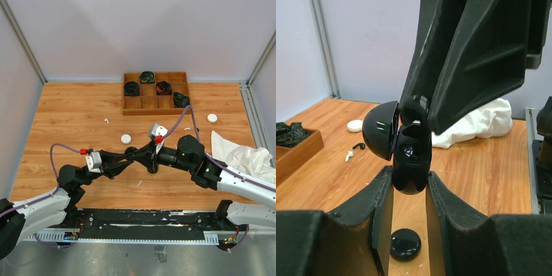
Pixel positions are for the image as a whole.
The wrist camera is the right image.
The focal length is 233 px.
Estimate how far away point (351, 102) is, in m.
0.842
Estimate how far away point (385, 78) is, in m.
0.865
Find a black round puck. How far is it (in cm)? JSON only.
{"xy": [404, 242], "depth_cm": 32.7}
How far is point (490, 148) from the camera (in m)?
0.555
